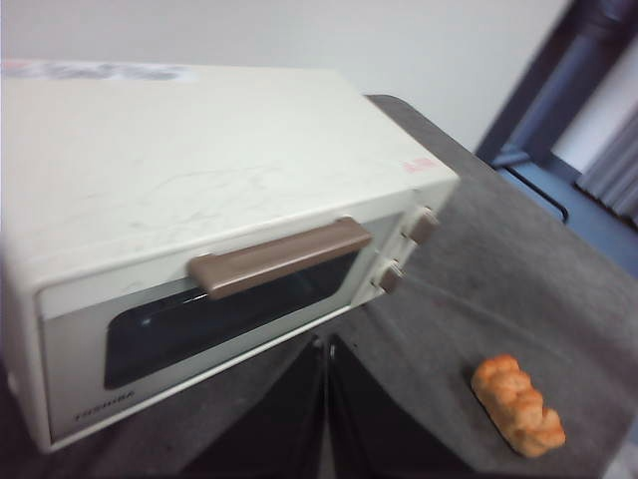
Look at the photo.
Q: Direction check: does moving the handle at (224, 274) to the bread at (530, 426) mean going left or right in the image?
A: right
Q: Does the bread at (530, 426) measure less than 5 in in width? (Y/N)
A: Y
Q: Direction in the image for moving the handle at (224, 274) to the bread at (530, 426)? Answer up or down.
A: down
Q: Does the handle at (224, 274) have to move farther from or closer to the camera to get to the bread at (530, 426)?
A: farther
